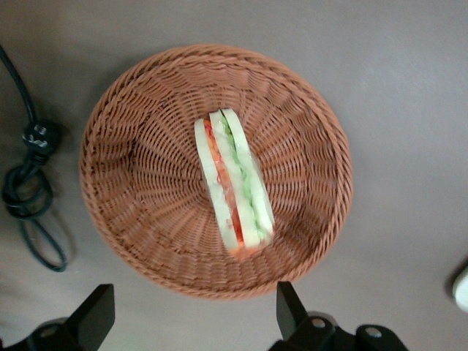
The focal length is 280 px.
(1) Cutting the print down the middle and keeping only the right piece, would you still have most of the basket near (138, 183)?
Solution: no
(2) Sorting the image centre and the basket near (138, 183) by x descending, which comes first, the centre or the object?
Solution: the centre
